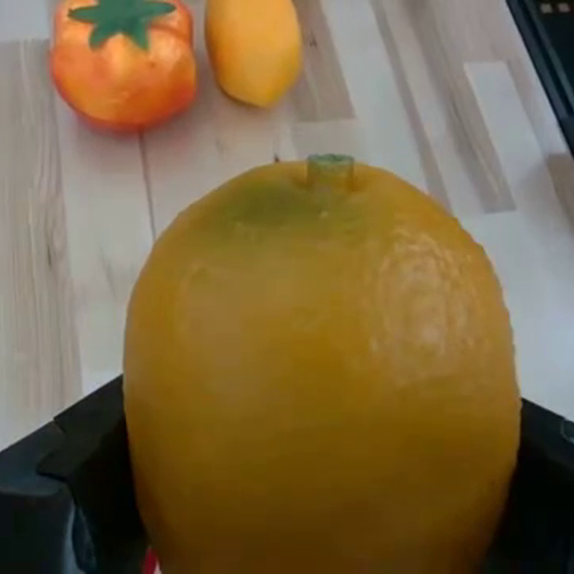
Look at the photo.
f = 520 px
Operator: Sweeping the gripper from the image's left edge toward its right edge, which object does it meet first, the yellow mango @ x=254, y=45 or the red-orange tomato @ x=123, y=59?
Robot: The red-orange tomato.
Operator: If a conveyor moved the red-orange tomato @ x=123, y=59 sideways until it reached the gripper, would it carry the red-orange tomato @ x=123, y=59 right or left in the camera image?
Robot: Right.
